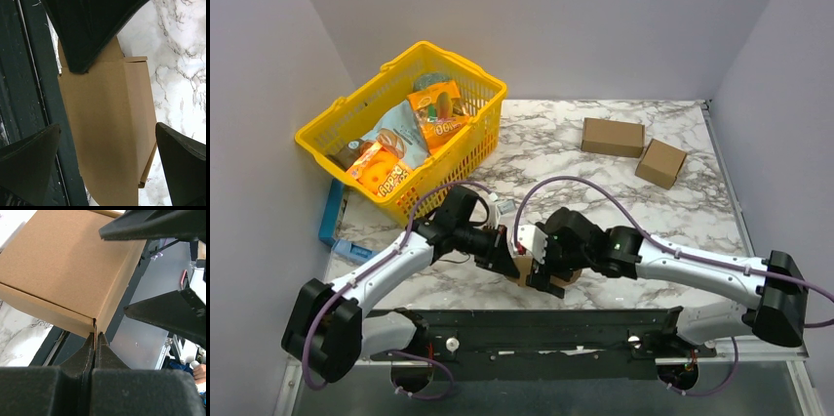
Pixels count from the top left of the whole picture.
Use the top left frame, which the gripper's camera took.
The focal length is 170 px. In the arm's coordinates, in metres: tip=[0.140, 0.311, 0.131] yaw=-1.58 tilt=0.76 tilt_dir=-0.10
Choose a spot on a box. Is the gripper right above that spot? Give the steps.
Box: at (104, 142)
Going straight down, the gripper lands at: (106, 126)
Gap right in the image ≈ -0.003 m
Gap up in the image ≈ -0.013 m
Image right, in the arm's axes = (cos(yaw), sin(yaw)) = (cos(-1.58), sin(-1.58)) = (-0.009, -1.000)
Image up, in the arm's axes = (-sin(yaw), cos(yaw)) = (1.000, -0.009)
Move = gap right · image right + gap up · image up = -0.003 · (-0.009, -1.000) + (-0.013) · (1.000, -0.009) = (-0.013, 0.003) m
Goal = tip + move = (0.140, 0.311) + (-0.013, 0.003) = (0.127, 0.314) m
Length of the move = √((-0.013)² + 0.003²) = 0.013 m
Lined up (within 0.02 m)? 0.013 < 0.02, so yes
